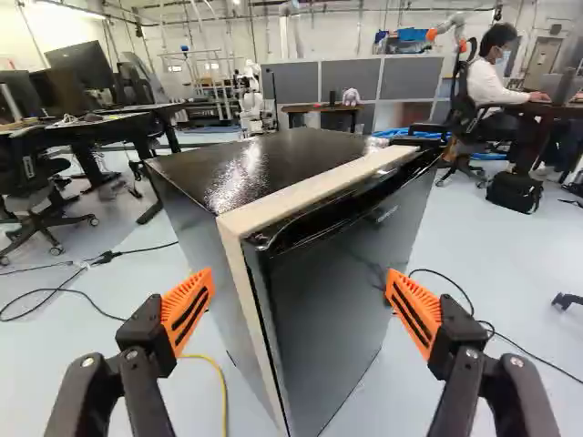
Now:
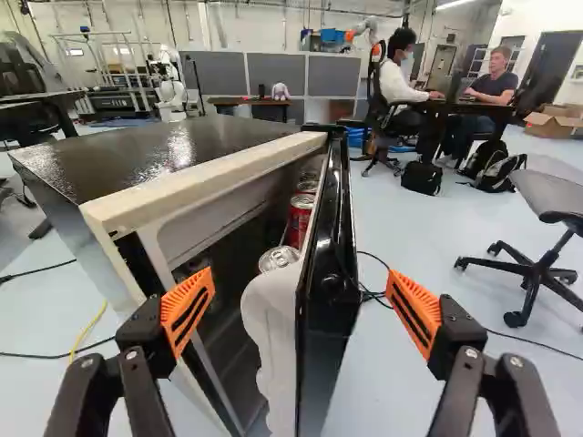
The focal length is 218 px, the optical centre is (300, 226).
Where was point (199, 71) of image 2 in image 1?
[277, 82]
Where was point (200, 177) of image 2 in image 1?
[311, 192]
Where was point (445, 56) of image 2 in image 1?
[548, 50]
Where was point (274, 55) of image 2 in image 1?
[349, 62]
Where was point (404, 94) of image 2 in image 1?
[498, 95]
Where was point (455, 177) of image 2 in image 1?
[559, 193]
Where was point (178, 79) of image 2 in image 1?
[259, 91]
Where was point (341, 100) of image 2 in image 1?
[416, 103]
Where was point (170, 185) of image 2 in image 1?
[286, 200]
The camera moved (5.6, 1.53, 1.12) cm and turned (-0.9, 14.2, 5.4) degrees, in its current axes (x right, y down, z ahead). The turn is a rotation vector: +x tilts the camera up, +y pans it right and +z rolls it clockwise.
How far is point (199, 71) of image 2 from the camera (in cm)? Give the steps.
Same point in image 1: (277, 82)
Lens distortion: small
Without the rotation = (277, 82) rotated by (0.9, -14.2, -5.4) degrees = (204, 73)
Shift in x = 204 − 199 = 5 px, too small to triangulate
Depth ≈ 269.7 cm
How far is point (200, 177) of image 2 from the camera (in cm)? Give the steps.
Same point in image 1: (311, 192)
Lens distortion: small
Without the rotation = (311, 192) rotated by (0.9, -14.2, -5.4) degrees = (253, 189)
Shift in x = 253 − 200 = 53 px
Pixels from centre = 253 − 300 = -47 px
Depth = (focal length × move right − pixels from centre × move ahead) ÷ shift = (218 × 5.6 − (-47) × 1.12) ÷ 53 = (1220.8 − (-52.64)) ÷ 53 = 1273.44 ÷ 53 = 24.0 cm
